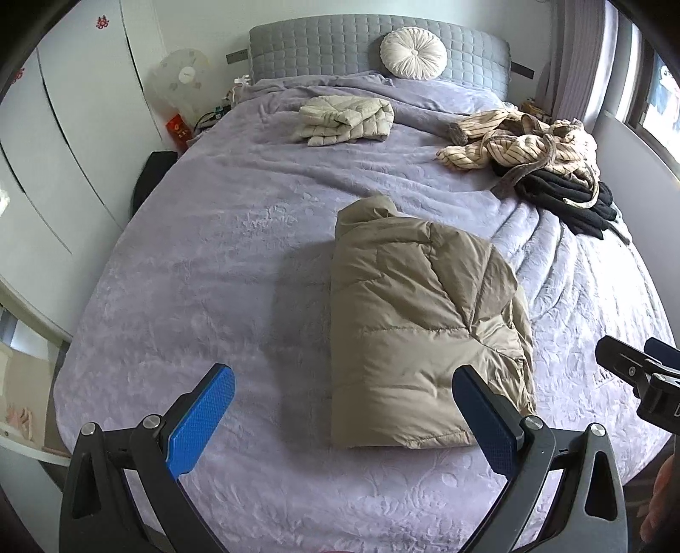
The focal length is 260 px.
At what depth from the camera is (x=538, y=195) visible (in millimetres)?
536

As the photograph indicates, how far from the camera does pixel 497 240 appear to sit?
0.501 m

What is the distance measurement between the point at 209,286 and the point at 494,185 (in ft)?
2.508

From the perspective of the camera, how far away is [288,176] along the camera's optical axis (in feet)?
2.253

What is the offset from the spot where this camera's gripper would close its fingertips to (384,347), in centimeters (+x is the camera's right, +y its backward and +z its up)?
(5.0, -17.1, -3.3)

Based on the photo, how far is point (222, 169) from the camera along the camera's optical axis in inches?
29.36

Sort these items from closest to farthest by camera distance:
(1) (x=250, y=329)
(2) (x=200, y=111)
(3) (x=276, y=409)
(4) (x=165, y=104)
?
(3) (x=276, y=409)
(1) (x=250, y=329)
(4) (x=165, y=104)
(2) (x=200, y=111)

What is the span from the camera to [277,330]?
42.5 centimetres

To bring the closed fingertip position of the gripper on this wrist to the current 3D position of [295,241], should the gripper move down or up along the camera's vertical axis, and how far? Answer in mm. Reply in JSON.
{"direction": "up", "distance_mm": 136}

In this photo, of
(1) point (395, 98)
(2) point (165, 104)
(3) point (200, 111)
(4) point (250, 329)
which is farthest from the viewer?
(3) point (200, 111)

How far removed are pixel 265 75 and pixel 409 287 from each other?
1.718 m

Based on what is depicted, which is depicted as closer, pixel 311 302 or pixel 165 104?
pixel 311 302

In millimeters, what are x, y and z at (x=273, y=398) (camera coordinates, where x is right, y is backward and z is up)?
(-103, -359, -161)

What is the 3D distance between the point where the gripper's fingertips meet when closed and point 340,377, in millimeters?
196

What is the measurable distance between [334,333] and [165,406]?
32.8cm

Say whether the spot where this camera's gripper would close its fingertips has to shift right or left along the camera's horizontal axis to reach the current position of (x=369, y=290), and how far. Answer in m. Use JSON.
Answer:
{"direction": "right", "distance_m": 0.036}

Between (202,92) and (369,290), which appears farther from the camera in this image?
(202,92)

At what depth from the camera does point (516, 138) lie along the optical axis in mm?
546

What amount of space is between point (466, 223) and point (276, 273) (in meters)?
0.436

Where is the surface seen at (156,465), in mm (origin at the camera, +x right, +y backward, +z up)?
(-51, -46, -48)

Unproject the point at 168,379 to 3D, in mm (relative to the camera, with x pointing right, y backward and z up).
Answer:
(-309, -372, -159)

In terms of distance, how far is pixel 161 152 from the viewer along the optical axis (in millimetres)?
1403

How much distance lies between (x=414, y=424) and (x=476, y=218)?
50.5 centimetres

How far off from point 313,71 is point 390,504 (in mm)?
1865

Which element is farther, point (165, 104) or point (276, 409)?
point (165, 104)

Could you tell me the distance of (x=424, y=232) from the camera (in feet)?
1.140

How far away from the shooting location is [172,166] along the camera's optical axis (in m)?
0.802
